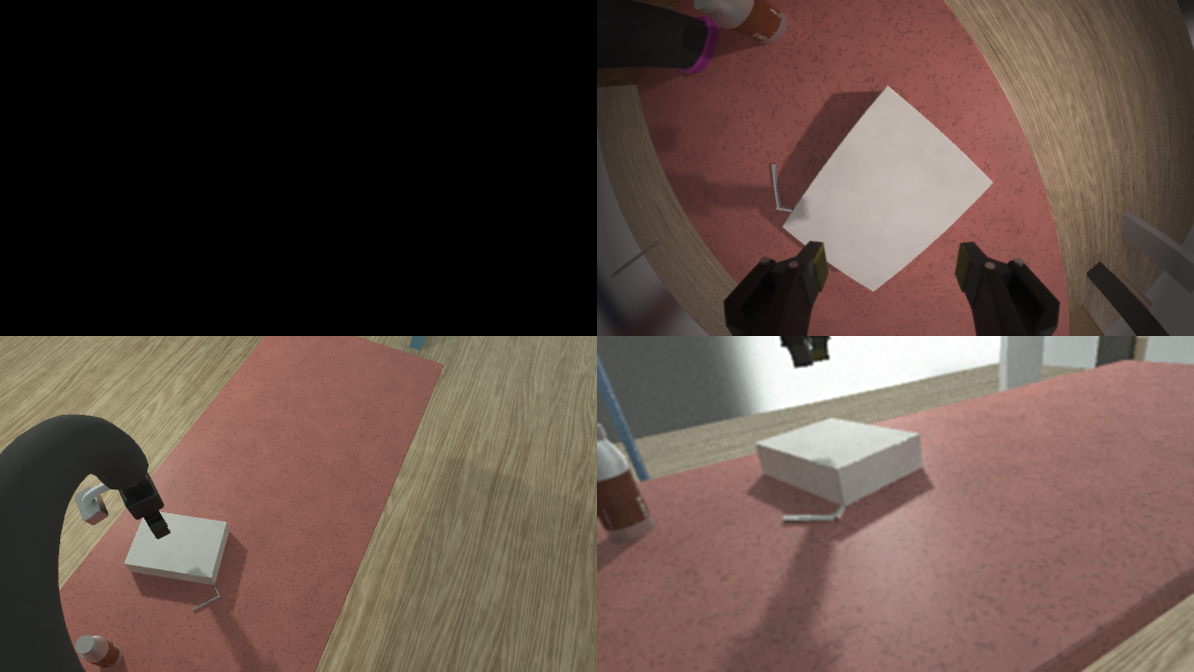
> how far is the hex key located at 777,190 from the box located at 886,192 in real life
Somewhere around 5.8 in.
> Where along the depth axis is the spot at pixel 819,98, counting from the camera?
About 8.5 in.
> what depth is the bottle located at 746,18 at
It's 5.2 in away.
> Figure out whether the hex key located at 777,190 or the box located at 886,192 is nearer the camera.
Should be the box.
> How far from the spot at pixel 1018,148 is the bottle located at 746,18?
12.3 in
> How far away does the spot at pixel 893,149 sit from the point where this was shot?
7.2 in.
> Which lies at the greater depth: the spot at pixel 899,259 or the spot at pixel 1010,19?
the spot at pixel 1010,19
